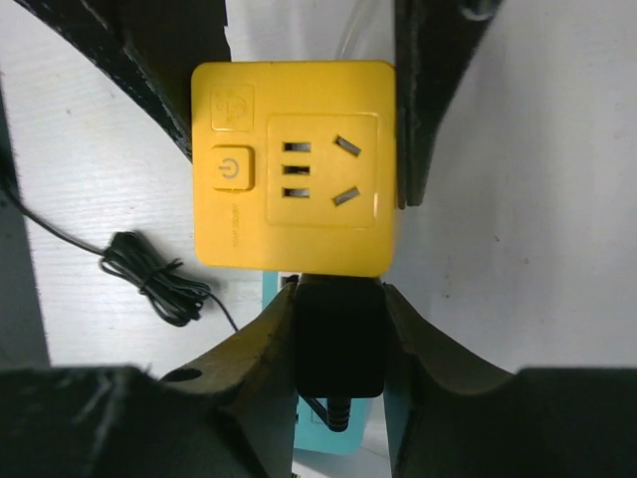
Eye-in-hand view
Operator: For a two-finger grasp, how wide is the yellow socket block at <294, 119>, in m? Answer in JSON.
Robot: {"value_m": 0.053}
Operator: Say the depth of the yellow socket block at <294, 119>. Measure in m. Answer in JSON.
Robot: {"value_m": 0.108}
